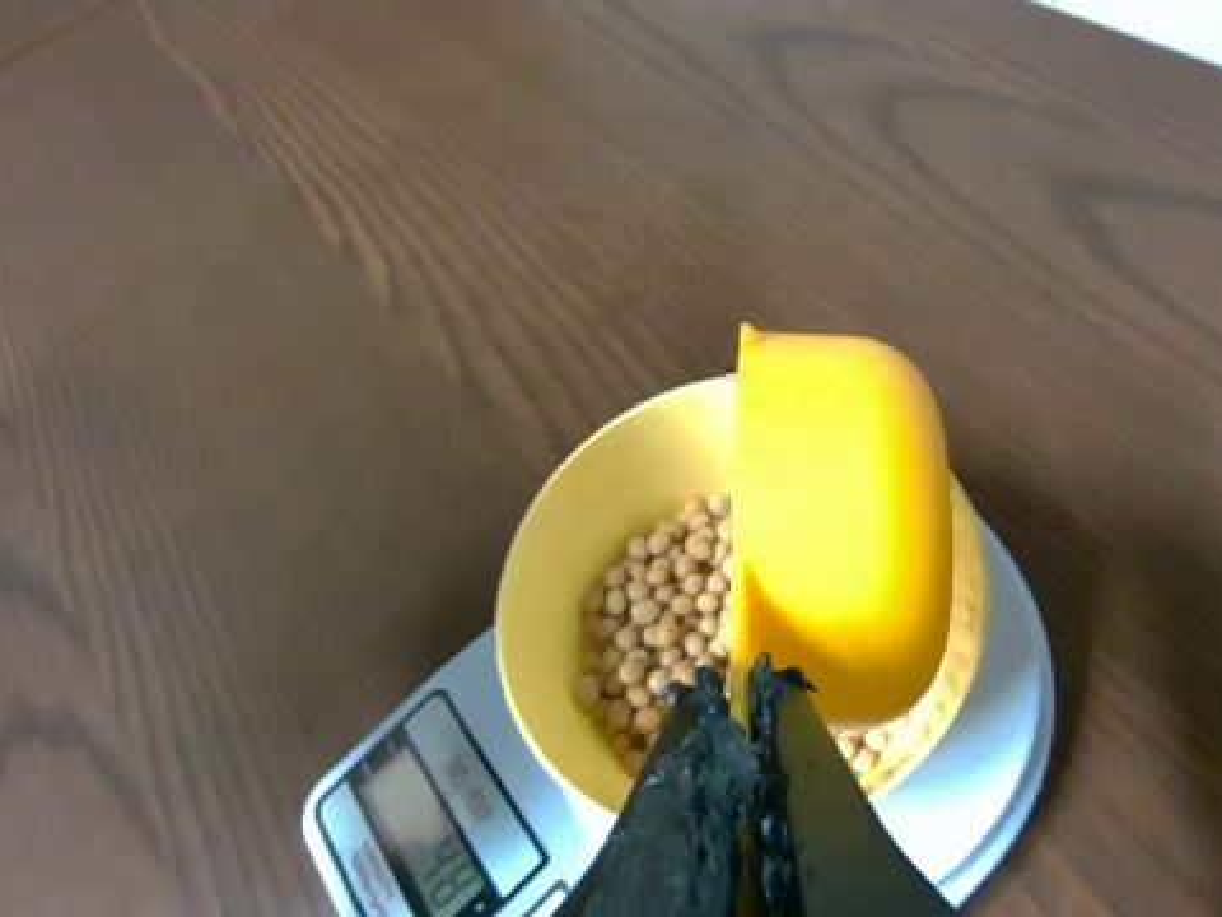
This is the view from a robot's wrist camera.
To pick up the yellow spoon, how wide is it across?
(A) 17 millimeters
(B) 10 millimeters
(C) 54 millimeters
(D) 31 millimeters
(D) 31 millimeters
What's the physical length of the yellow spoon?
(A) 55 millimeters
(B) 289 millimeters
(C) 96 millimeters
(D) 166 millimeters
(A) 55 millimeters
How far away does the yellow spoon sit from the point where this was shot?
(A) 112 millimeters
(B) 158 millimeters
(A) 112 millimeters
Not the pixel distance, the real one: how far is the pale-yellow bowl seen at (655, 459) from the white scale seen at (446, 831)?
(A) 401 millimeters
(B) 127 millimeters
(C) 226 millimeters
(B) 127 millimeters
